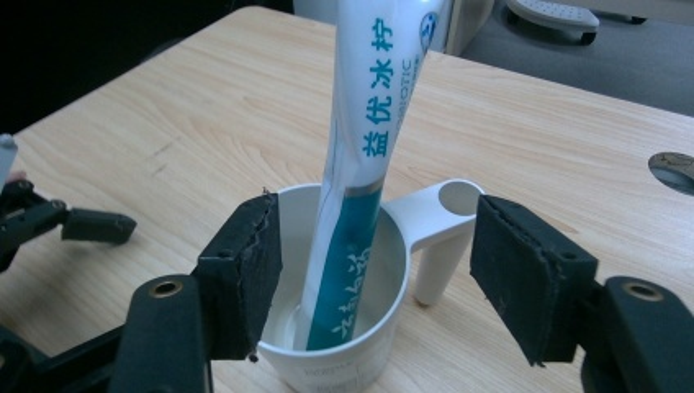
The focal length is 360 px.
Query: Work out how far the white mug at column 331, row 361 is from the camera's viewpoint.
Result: Around 12.2 cm
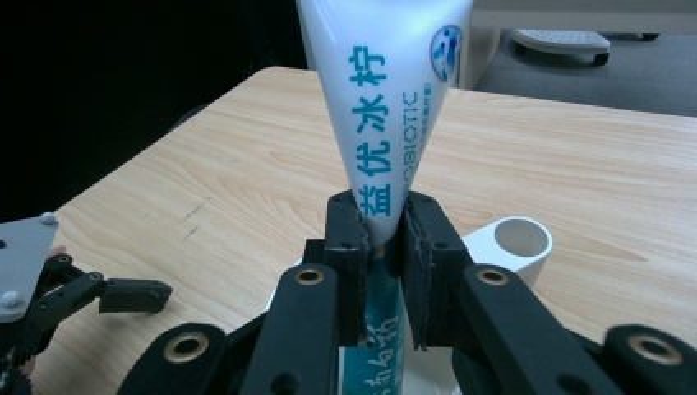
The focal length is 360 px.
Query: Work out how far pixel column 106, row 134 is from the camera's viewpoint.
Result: Around 131.1 cm
